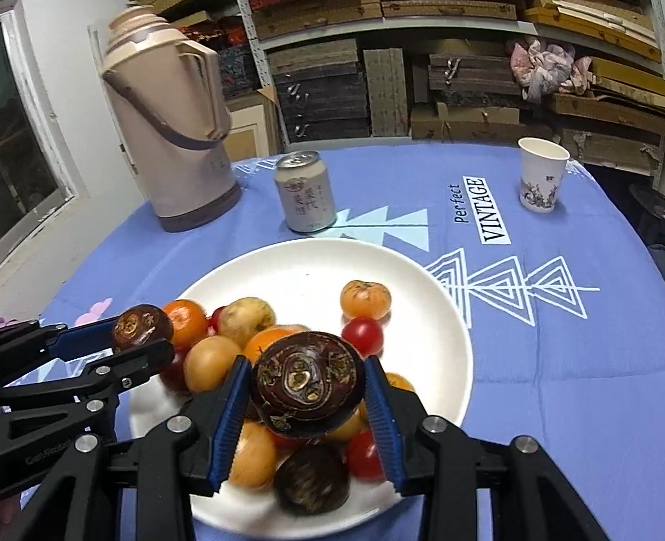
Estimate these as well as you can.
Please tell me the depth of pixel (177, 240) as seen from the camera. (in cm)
44.6

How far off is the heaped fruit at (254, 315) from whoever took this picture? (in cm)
22.9

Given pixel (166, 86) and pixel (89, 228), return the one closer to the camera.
pixel (166, 86)

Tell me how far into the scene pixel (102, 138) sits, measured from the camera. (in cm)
110.3

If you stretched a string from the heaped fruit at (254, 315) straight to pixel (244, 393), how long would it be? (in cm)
13.1

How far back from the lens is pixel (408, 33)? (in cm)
99.4

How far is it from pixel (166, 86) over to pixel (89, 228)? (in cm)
114.9

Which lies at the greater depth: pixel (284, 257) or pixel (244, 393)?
pixel (284, 257)

